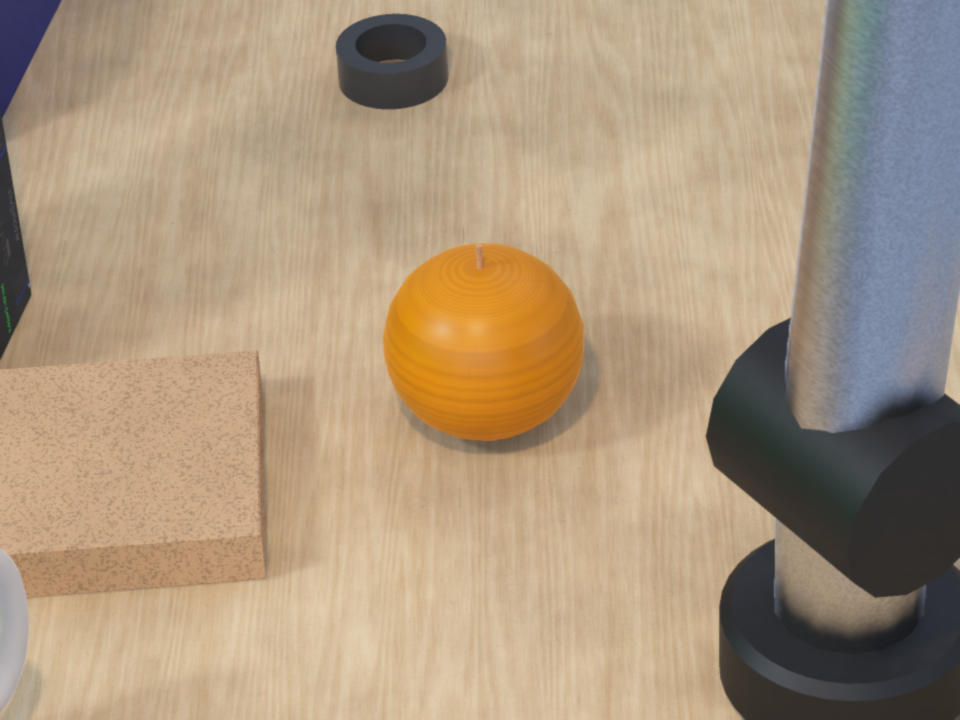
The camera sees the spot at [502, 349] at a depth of 113.8 centimetres.
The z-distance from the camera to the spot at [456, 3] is 143.5 centimetres.
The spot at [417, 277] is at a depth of 116.1 centimetres.
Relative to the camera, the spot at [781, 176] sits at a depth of 131.4 centimetres.
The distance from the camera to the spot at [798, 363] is 98.0 centimetres.
